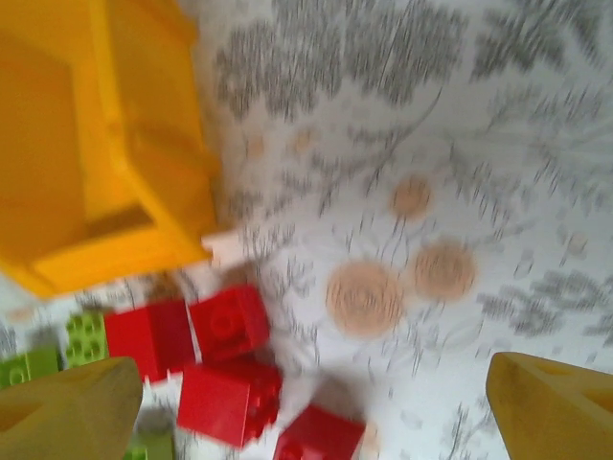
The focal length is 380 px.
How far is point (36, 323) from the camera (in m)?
0.269
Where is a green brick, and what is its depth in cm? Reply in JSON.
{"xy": [88, 347], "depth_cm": 23.2}
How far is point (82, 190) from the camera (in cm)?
25.4
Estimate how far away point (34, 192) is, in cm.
22.3
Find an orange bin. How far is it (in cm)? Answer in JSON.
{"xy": [86, 222], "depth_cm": 25.0}
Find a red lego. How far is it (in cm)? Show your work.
Pixel: (151, 334)
Endpoints: (141, 307), (159, 380)
Span in pixels = sqrt((159 - 141)**2 + (380 - 307)**2) = 75 px
Physical span ~ 3.9 cm
Depth = focal length * physical span / span in pixels = 380 * 3.9 / 75 = 19.8 cm
